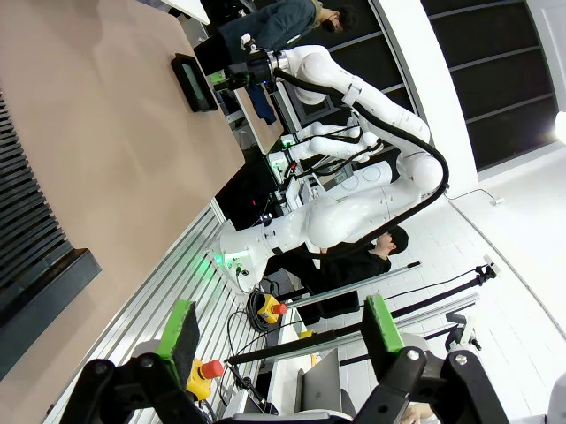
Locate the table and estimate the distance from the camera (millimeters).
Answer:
(116, 132), 476 millimeters

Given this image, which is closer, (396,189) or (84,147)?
(84,147)

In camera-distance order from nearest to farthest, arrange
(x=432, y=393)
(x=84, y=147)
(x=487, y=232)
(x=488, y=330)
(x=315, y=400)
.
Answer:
(x=432, y=393), (x=84, y=147), (x=315, y=400), (x=488, y=330), (x=487, y=232)

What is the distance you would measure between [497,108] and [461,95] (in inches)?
28.36

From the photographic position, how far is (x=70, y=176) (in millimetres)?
354

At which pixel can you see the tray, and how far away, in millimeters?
(193, 81), 849 millimeters

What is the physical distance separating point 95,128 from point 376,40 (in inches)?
186.57

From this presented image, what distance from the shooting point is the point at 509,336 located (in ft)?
6.739

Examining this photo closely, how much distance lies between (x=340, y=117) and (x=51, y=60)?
4.634m

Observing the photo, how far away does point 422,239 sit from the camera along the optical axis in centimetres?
404.0

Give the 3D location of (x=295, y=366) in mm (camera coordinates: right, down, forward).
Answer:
(49, 554, 1100)

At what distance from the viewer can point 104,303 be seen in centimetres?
34.5

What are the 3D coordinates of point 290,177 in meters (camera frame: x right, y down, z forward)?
(0.058, -0.285, 2.292)

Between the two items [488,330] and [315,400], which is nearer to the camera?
[315,400]

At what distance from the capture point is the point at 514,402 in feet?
5.082

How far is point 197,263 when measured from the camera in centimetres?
86.2

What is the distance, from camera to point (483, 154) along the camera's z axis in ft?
14.667

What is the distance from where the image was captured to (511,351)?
1932mm

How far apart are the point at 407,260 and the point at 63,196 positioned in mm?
4011
